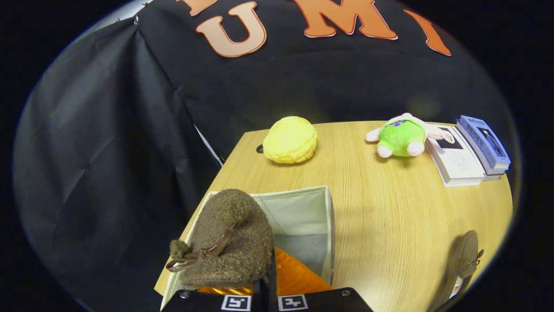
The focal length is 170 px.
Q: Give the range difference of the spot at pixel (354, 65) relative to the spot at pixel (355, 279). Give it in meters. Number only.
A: 0.315
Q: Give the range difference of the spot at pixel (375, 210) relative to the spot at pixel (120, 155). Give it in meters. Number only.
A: -0.210
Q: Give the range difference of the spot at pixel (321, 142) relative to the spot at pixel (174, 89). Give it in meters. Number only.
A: -0.204
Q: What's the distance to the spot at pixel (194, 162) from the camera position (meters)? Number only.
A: 0.872
